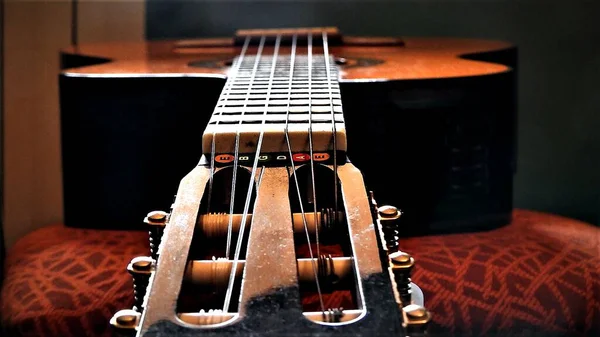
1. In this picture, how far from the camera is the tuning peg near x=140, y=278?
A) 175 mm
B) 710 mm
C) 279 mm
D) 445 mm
D
